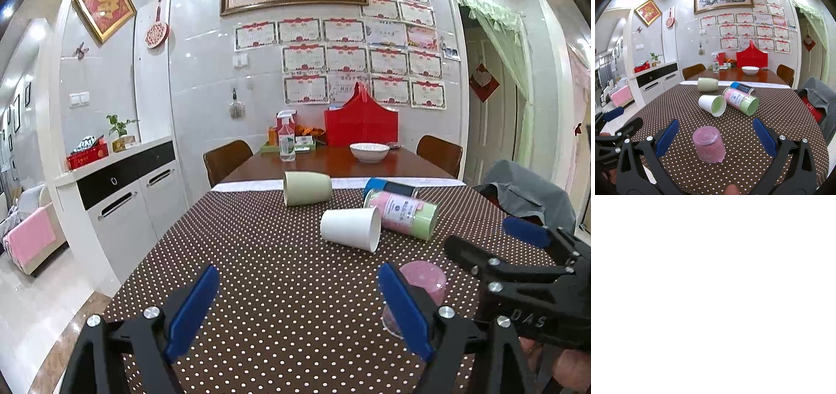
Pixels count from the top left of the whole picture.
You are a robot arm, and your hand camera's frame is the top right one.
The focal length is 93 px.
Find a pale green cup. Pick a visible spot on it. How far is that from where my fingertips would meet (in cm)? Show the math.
Where the fingertips would meet: at (717, 118), depth ~ 12.9 cm
Pale green cup: at (708, 84), depth ~ 48.5 cm
Ahead = object depth - fingertip depth = 48.5 - 12.9 = 35.6 cm
Right of the fingertips ~ -4.3 cm
Down from the fingertips ~ -7.9 cm
Distance = sqrt(ahead**2 + right**2 + down**2) = sqrt(35.6**2 + (-4.3)**2 + (-7.9)**2) = 36.7 cm
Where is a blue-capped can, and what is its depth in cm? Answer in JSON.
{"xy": [742, 88], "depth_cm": 38.3}
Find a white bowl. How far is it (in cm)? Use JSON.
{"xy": [750, 70], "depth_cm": 74.8}
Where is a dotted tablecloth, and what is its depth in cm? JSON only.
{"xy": [745, 127], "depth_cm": 25.9}
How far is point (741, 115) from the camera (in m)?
0.31
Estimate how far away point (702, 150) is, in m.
0.15
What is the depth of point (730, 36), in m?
1.17
